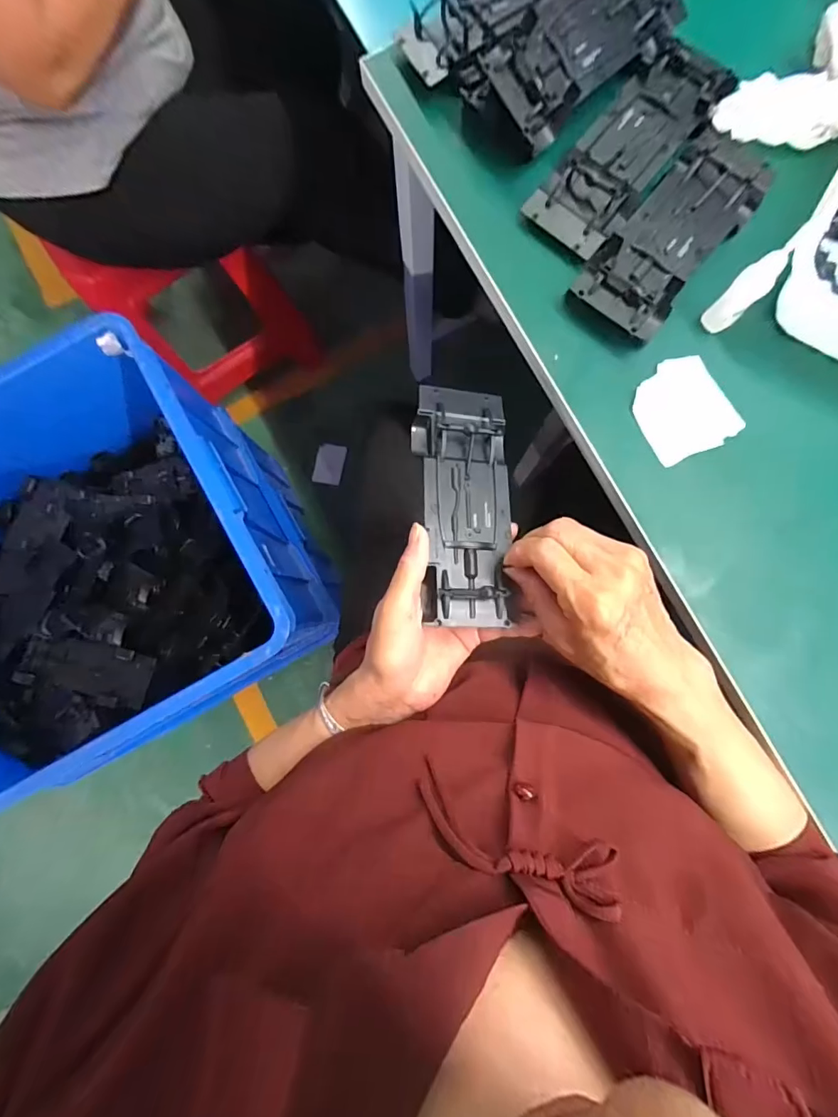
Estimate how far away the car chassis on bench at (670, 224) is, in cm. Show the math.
Edge pixels: (745, 147), (605, 318)
Physical size ~ 17.9 cm
Size in the image = sqrt((745 - 605)**2 + (318 - 147)**2) = 221 px
Focal length ~ 450 px
Distance from the camera = focal length * physical size / size in the image = 450 * 17.9 / 221 = 36.4 cm
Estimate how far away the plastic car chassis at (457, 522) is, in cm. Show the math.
Edge pixels: (455, 390), (471, 628)
Physical size ~ 18.3 cm
Size in the image = sqrt((471 - 455)**2 + (628 - 390)**2) = 239 px
Distance from the camera = focal length * physical size / size in the image = 450 * 18.3 / 239 = 34.5 cm
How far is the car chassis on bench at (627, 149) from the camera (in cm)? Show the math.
Edge pixels: (702, 55), (554, 240)
Physical size ~ 19.7 cm
Size in the image = sqrt((702 - 554)**2 + (240 - 55)**2) = 237 px
Distance from the camera = focal length * physical size / size in the image = 450 * 19.7 / 237 = 37.4 cm
